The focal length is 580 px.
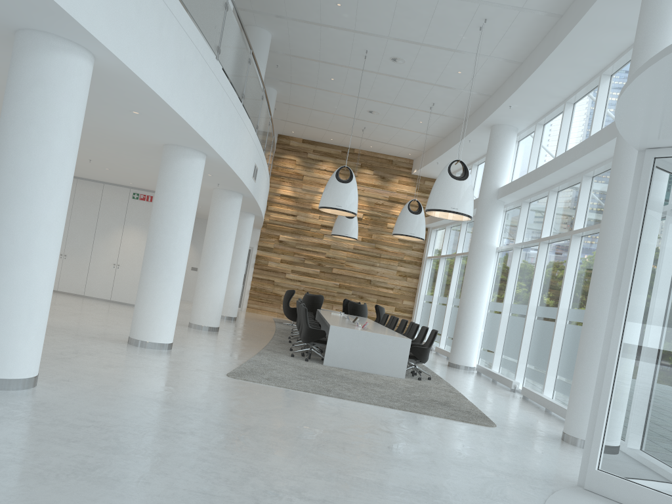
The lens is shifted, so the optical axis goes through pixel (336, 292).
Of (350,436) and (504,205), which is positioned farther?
(504,205)

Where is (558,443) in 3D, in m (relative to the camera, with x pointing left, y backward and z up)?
(-2.74, -7.17, -1.87)

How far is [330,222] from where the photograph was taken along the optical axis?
21.7 metres

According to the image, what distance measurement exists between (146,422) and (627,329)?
4.26 meters

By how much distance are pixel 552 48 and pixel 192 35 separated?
6.55 meters

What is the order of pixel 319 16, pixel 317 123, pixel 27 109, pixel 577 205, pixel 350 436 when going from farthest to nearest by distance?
pixel 317 123, pixel 319 16, pixel 577 205, pixel 350 436, pixel 27 109

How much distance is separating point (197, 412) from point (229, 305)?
36.4ft

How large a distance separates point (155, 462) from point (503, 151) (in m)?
12.6

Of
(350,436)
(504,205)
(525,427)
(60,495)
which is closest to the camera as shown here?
(60,495)

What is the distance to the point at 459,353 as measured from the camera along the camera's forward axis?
14439 millimetres

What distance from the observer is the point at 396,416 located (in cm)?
704

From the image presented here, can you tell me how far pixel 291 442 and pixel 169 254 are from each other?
470cm

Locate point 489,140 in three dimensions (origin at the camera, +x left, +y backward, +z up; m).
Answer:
(-3.87, -14.69, 3.83)

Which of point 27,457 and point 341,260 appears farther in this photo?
point 341,260

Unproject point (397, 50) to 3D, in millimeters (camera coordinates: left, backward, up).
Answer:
(-1325, -12569, 5215)

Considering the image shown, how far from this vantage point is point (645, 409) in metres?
4.99

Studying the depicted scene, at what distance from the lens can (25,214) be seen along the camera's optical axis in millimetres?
5011

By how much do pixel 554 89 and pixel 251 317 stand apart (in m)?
11.5

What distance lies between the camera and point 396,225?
607 inches

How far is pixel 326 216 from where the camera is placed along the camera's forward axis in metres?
21.7

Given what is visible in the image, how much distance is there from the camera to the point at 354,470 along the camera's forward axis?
15.1 ft

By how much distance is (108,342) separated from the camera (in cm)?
871

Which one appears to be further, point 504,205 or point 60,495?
point 504,205
